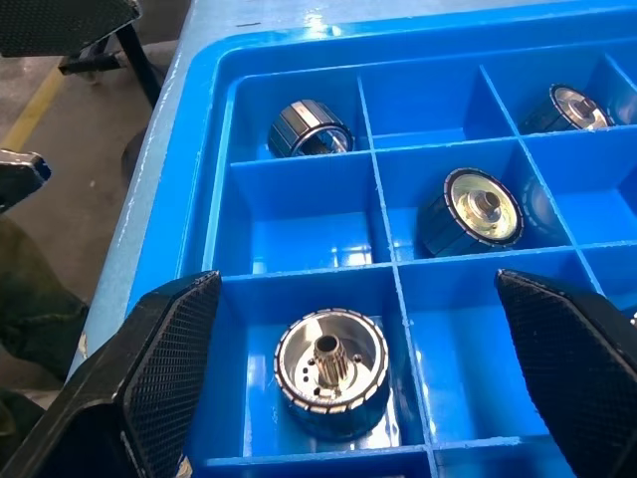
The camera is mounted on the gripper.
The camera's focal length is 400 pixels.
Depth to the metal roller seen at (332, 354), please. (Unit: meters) I'd say 0.12 meters.
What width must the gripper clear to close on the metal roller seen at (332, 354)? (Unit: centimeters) About 3 centimeters.
